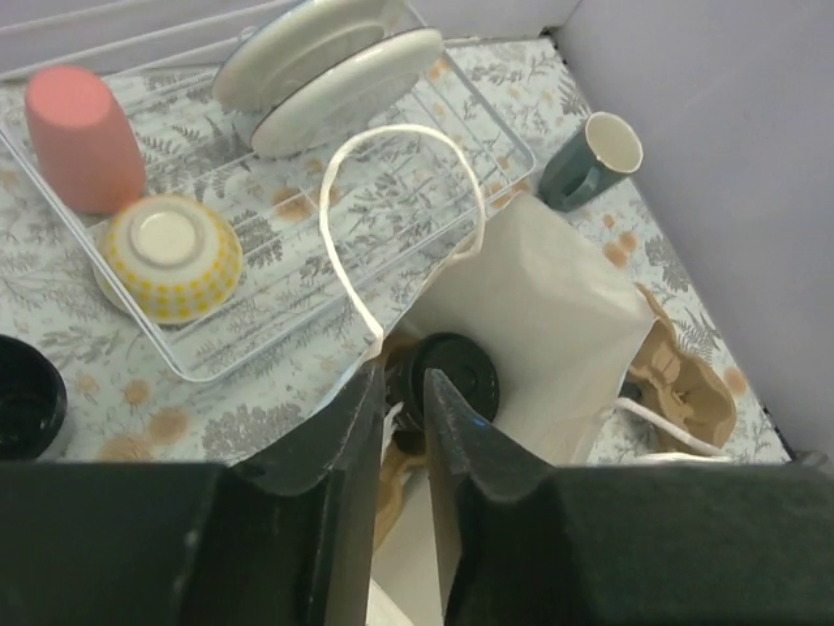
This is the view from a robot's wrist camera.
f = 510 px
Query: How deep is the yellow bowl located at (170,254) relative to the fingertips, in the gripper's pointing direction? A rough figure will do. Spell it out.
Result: Two hundred fourteen millimetres
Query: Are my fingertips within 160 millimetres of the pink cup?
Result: No
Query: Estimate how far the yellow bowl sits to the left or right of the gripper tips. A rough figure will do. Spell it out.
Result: One hundred eighty-eight millimetres left
